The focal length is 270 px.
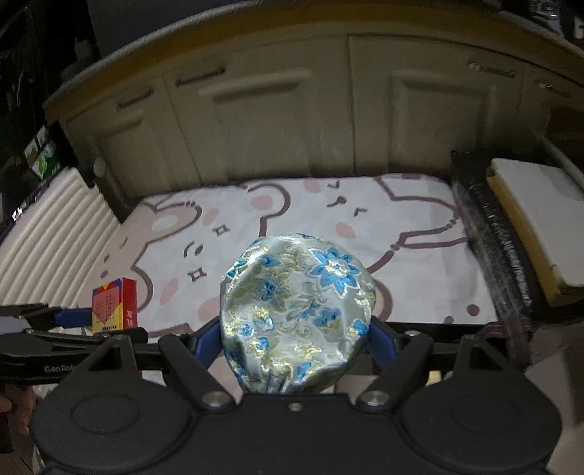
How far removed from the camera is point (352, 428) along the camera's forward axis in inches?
1.85

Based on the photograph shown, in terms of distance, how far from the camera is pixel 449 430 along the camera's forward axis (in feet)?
0.13

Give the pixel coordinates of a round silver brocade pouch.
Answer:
(298, 311)

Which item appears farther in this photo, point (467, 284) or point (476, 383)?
point (467, 284)

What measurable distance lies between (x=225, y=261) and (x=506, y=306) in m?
0.41

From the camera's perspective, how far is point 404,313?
0.31 metres

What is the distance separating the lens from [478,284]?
0.32 meters

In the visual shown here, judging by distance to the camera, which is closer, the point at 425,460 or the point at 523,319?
the point at 425,460

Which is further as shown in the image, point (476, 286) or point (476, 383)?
point (476, 286)

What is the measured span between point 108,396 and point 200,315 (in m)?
0.31

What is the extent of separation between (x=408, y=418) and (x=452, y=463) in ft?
0.05

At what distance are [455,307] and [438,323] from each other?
1.40 inches

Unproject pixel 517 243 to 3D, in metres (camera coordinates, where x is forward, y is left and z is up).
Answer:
(0.260, -0.273, 0.014)

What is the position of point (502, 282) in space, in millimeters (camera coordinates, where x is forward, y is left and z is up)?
(269, -254, -35)

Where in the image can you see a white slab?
[540, 205]

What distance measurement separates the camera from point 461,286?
0.32m

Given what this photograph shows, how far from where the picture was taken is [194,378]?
2.50 inches

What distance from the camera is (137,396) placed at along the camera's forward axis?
1.96 inches

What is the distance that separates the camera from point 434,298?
1.050ft
